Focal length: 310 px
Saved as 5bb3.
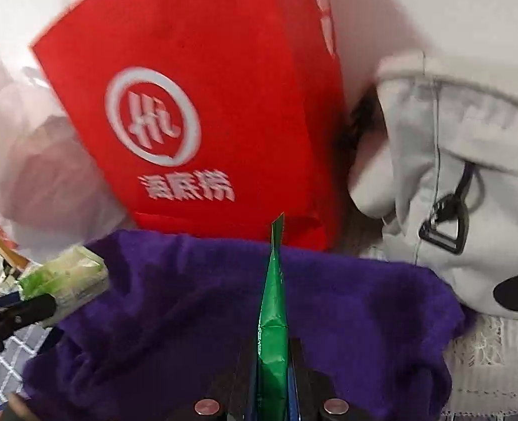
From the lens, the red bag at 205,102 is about 0.19 m away.
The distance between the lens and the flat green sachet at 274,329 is 0.11 m.
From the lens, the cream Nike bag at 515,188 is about 0.13 m away.
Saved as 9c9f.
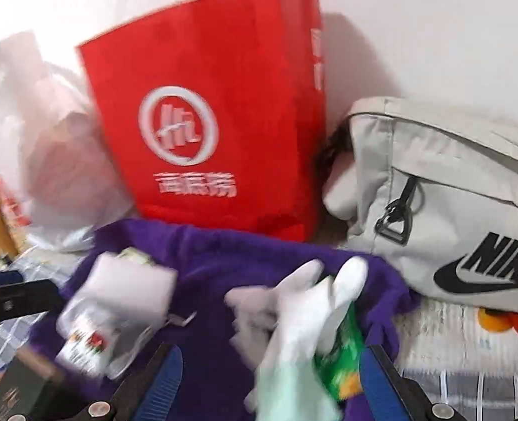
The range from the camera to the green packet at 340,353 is 0.21 m.
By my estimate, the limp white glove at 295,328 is 0.20 m from the camera.
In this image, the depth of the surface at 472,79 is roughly 0.26 m.
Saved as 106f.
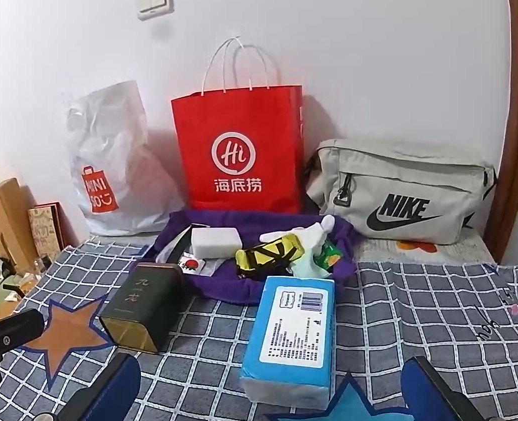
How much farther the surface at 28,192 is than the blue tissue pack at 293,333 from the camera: 0.58 m.
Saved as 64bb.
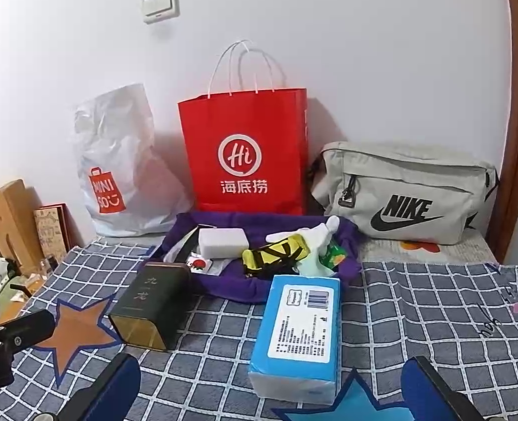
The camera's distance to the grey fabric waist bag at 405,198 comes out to 0.52 m.
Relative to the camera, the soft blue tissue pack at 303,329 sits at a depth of 0.32 m.
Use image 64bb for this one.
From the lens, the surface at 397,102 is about 0.59 m away.
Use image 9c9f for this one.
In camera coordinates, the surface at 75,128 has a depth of 0.37 m.
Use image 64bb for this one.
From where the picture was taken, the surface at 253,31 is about 0.59 m away.
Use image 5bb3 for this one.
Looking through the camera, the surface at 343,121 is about 0.25 m away.
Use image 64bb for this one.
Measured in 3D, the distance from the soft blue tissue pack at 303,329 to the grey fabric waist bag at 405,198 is 0.34 m.
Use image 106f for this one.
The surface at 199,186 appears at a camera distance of 0.63 m.
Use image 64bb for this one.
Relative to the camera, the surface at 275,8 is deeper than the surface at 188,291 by 0.12 m.
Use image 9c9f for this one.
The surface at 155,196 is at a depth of 0.36 m.
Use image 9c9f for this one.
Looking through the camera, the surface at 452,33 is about 0.24 m away.
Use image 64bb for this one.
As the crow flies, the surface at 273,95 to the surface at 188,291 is 0.36 m.
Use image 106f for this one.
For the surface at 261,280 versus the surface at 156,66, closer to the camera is the surface at 261,280.
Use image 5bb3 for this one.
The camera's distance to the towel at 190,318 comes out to 0.25 m.
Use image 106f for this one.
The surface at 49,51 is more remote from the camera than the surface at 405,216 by 0.13 m.
